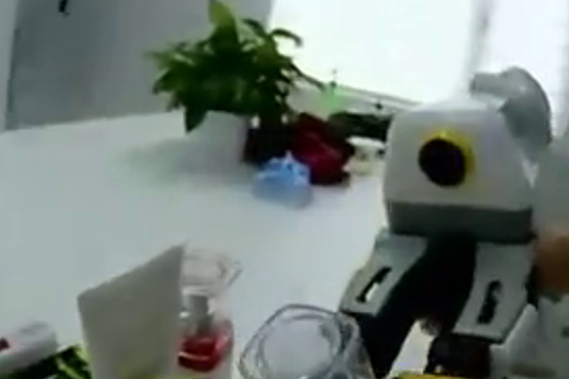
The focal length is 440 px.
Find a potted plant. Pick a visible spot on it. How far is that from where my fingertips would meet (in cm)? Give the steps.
Where the fingertips would meet: at (274, 363), depth ~ 12.4 cm
Potted plant: at (232, 80), depth ~ 89.8 cm
Forward = object depth - fingertip depth = 89.8 - 12.4 = 77.4 cm
Right of the fingertips ~ -10.3 cm
Down from the fingertips ~ -28.4 cm
Distance = sqrt(forward**2 + right**2 + down**2) = sqrt(77.4**2 + (-10.3)**2 + (-28.4)**2) = 83.1 cm
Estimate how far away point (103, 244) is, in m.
0.554
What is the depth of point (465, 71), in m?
2.031
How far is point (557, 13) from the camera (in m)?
1.785
